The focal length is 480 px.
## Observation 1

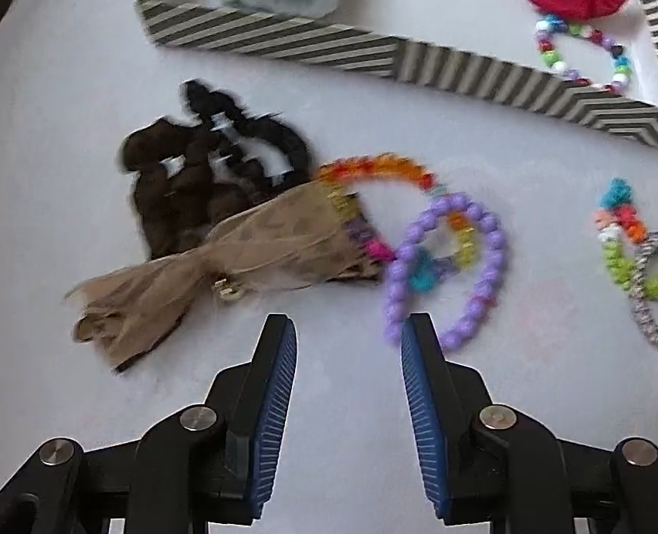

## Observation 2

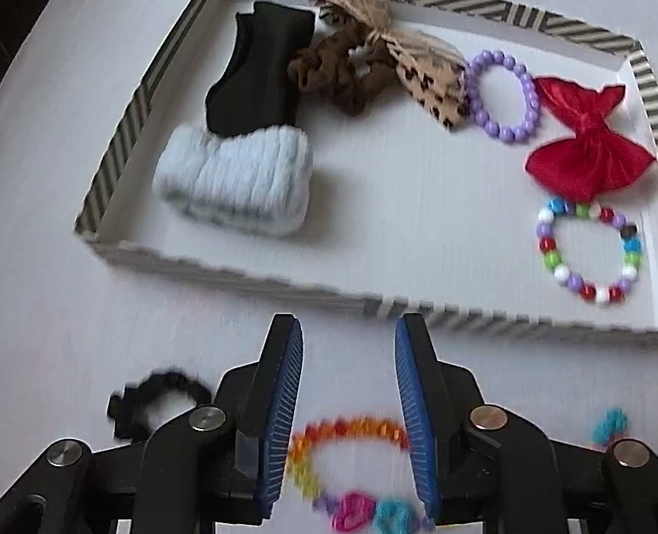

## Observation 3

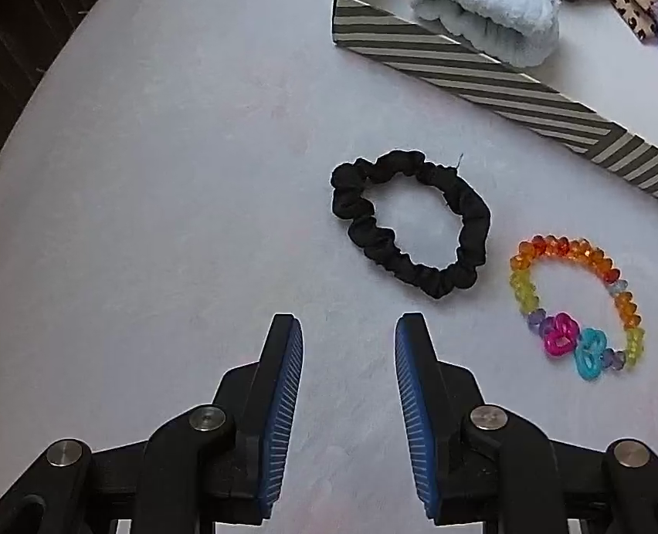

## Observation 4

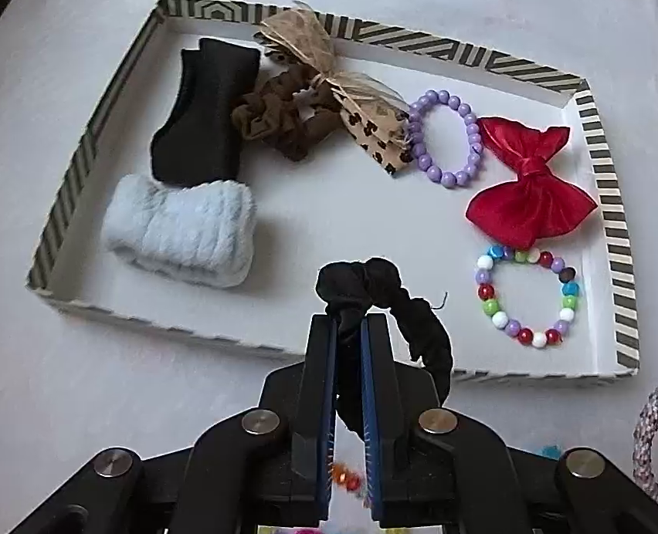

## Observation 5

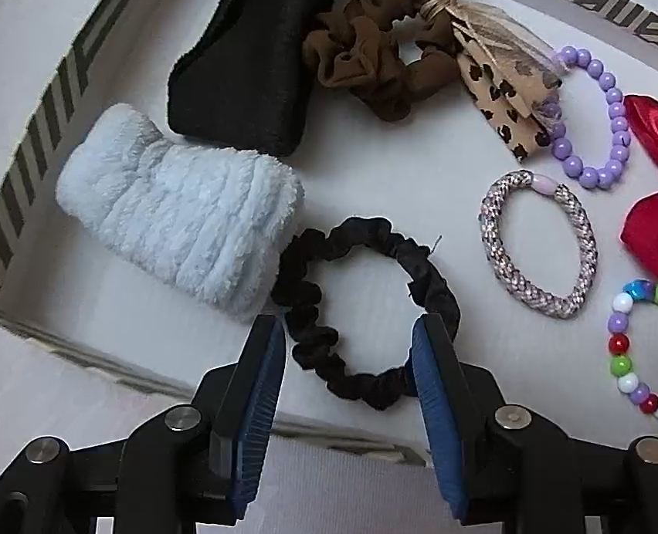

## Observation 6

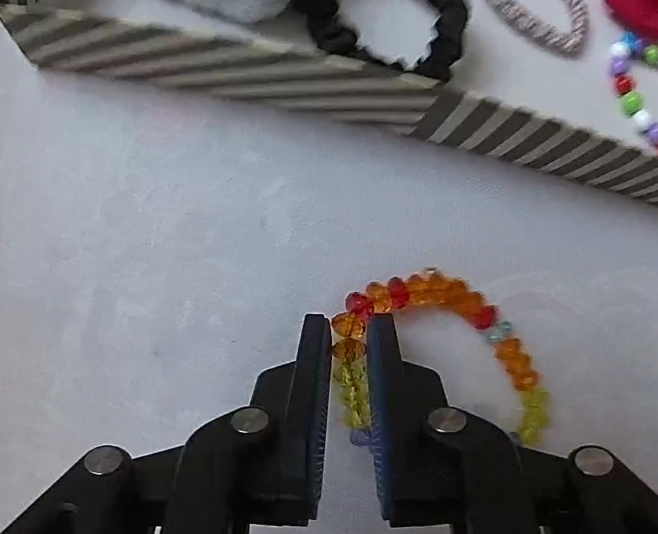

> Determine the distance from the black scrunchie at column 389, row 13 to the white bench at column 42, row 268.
15.7 centimeters or so.
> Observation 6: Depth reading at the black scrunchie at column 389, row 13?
Roughly 16.5 centimeters.
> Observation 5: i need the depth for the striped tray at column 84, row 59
Estimated at 15.1 centimeters.
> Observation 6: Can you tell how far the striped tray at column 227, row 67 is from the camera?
12.9 centimeters or so.
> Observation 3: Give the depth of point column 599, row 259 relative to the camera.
Somewhere near 20.3 centimeters.
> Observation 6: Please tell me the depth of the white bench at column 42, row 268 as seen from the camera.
Approximately 13.4 centimeters.
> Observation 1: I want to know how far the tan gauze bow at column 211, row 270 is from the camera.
About 19.3 centimeters from the camera.
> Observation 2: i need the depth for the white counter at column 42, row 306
It's roughly 23.4 centimeters from the lens.
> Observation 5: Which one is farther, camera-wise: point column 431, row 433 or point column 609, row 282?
Point column 609, row 282 sits farther back.
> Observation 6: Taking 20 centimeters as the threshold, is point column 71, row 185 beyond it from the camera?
no
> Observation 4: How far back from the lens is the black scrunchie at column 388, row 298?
The depth is 13.2 centimeters.
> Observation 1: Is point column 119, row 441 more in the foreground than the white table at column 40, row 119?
yes
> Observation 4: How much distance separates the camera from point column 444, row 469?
The depth is 7.5 centimeters.
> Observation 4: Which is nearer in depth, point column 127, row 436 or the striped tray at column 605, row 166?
Point column 127, row 436 is nearer the lens.
